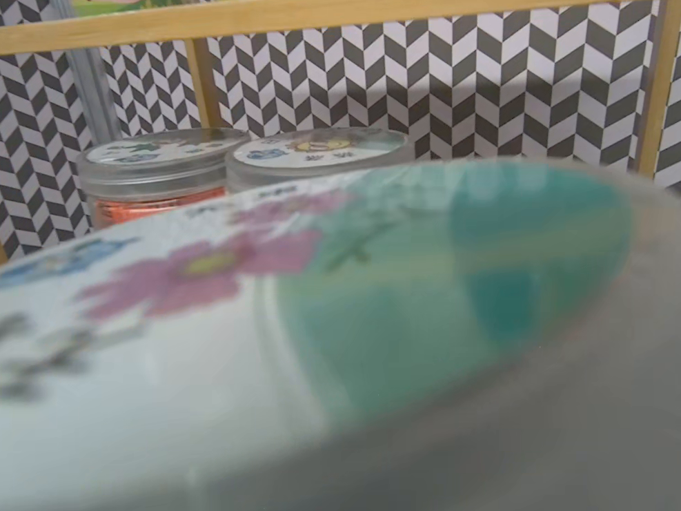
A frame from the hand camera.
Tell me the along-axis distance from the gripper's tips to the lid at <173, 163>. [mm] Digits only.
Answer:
128
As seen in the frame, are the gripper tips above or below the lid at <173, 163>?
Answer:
below
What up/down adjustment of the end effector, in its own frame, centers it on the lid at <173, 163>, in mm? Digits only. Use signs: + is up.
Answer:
20
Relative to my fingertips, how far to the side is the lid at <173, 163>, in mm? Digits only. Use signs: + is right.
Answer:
-73
